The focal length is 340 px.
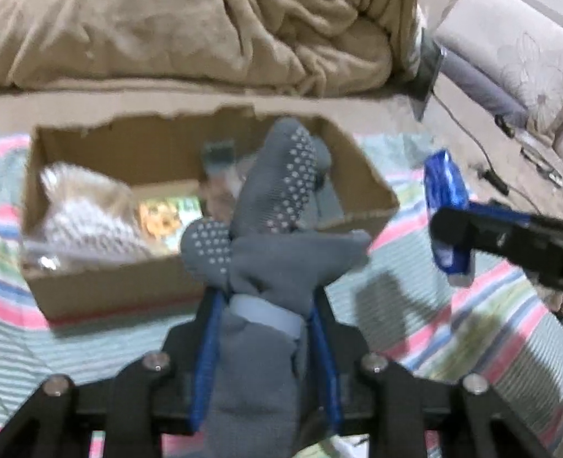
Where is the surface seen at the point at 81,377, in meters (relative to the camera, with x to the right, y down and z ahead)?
(-0.115, 0.089, 0.159)

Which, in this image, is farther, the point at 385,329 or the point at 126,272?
the point at 385,329

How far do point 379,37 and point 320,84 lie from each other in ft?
0.647

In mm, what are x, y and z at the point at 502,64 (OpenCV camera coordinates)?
(850, -605, 967)

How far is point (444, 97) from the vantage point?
878mm

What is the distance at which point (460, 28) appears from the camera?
1.113m

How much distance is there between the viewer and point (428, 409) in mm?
67

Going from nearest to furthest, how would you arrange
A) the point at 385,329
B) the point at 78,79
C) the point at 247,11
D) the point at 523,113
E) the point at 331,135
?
the point at 385,329, the point at 331,135, the point at 78,79, the point at 247,11, the point at 523,113

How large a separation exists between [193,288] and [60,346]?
0.095 metres

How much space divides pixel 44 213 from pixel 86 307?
2.99 inches

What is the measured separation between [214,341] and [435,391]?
0.208 feet

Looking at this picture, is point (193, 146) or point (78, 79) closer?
point (193, 146)

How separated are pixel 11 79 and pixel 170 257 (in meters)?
0.395

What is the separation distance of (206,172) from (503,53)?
4.259 ft

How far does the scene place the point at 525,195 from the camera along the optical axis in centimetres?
59.1

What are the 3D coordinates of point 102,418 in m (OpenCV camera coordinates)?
(-0.041, 0.045, 0.062)

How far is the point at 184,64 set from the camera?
414 mm

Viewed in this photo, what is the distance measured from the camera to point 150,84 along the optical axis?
411mm

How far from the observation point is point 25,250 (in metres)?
0.136

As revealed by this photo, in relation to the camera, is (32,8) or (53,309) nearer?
(53,309)

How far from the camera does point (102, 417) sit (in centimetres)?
6.2

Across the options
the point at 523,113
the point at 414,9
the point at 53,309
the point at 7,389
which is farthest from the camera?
the point at 523,113

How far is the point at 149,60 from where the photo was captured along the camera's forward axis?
1.278 ft
